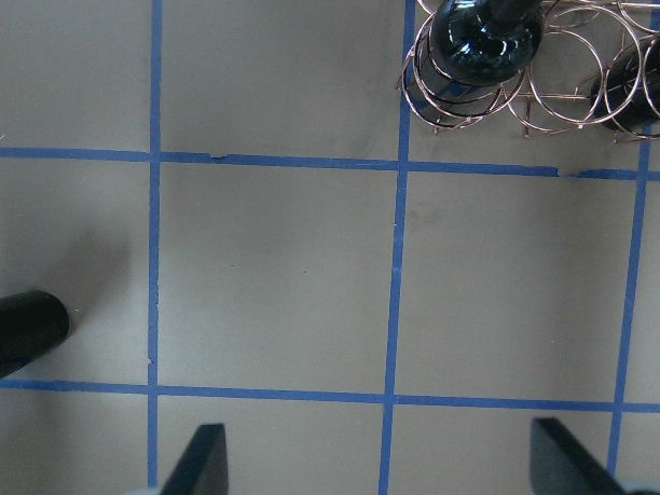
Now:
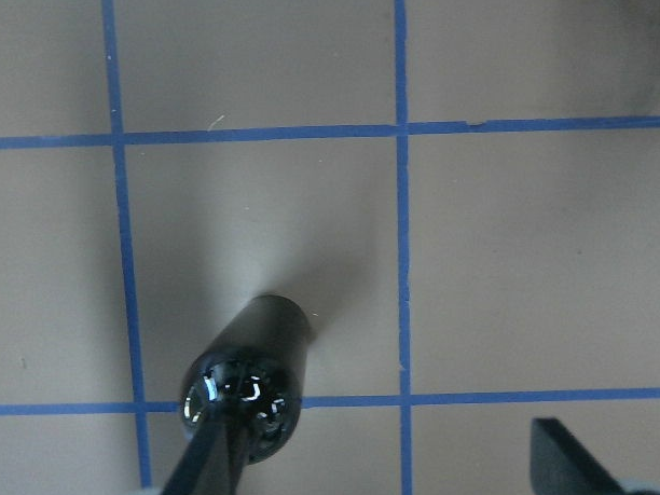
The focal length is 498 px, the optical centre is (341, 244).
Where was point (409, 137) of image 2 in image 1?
[160, 164]
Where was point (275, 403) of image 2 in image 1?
out of view
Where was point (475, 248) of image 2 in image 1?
[215, 262]
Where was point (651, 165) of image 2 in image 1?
[367, 202]
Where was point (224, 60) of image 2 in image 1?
[6, 88]
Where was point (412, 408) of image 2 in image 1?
[158, 397]
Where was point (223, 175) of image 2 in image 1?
[1, 184]
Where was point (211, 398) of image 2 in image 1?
out of view
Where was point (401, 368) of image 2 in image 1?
[150, 362]
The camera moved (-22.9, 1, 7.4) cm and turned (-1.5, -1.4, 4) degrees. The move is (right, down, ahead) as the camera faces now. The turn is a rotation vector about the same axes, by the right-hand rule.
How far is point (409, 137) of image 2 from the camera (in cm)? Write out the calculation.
Match in image 1: (160, 164)
Lens distortion: small
Without the rotation = (160, 164) rotated by (1.5, 1.4, -4) degrees = (167, 164)
Parallax in x = 167 − 409 = -242 px
Pixels from centre = 167 − 341 = -174 px
Depth = (focal length × move right − pixels from centre × move ahead) / parallax = (498 × (-22.9) − (-174) × 7.4) / (-242) = (-11404.2 − (-1287.6)) / (-242) = -10116.6 / (-242) = 41.8 cm
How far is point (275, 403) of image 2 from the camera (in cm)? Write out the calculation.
Match in image 1: out of view, so can't triangulate
Depth by eye ≈ 28.3 cm
